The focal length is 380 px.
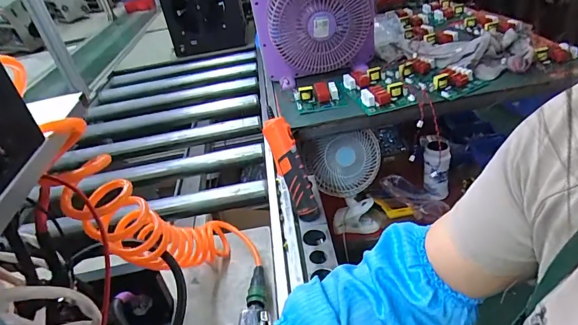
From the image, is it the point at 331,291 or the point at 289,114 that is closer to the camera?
the point at 331,291

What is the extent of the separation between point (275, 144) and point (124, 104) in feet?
2.30

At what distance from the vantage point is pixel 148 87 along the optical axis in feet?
4.27

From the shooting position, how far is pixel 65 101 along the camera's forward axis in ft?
1.19

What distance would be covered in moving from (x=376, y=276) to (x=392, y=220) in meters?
0.76

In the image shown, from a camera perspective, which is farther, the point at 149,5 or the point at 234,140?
the point at 149,5

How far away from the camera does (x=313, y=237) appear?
67.1 cm

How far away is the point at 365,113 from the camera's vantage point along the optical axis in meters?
0.85

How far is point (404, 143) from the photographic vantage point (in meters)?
1.34

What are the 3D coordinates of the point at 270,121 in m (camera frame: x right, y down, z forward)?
(-0.033, -0.072, 0.663)

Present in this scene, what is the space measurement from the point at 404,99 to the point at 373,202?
1.125 feet

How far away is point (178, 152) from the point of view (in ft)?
3.29

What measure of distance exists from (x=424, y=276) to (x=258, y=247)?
1.069ft

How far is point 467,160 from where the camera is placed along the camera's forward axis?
1.28 m

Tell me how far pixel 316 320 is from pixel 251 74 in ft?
3.46

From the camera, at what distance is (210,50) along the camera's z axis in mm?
1394

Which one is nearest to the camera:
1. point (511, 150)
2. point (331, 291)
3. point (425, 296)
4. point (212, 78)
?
point (511, 150)

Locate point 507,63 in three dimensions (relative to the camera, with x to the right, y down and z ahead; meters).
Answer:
(0.530, -0.241, 0.917)

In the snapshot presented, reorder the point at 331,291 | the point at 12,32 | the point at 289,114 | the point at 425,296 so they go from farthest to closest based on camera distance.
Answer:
the point at 12,32 > the point at 289,114 > the point at 331,291 > the point at 425,296

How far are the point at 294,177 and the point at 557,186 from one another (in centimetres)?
46.0

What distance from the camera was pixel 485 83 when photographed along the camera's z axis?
88.9 cm

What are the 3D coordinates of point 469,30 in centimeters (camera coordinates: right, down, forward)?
(55.1, -40.5, 115.7)

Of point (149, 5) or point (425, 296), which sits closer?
point (425, 296)
